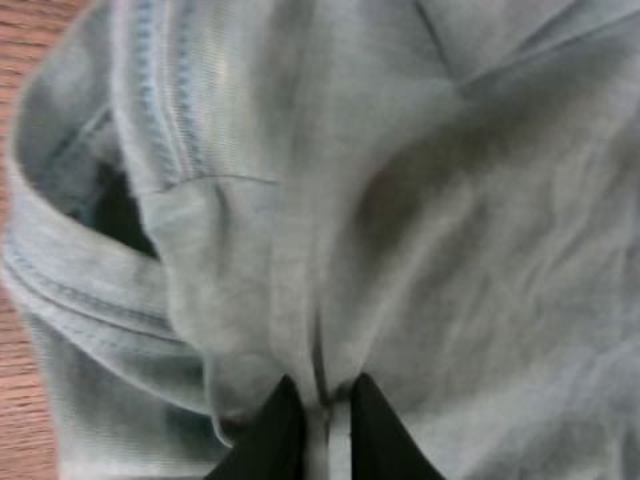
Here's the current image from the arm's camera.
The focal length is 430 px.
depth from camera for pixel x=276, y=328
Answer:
9.2 centimeters
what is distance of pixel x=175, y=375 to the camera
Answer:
9.0 centimeters
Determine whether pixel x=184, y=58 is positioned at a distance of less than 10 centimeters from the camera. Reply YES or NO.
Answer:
YES
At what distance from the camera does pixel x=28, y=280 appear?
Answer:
7.6 centimeters
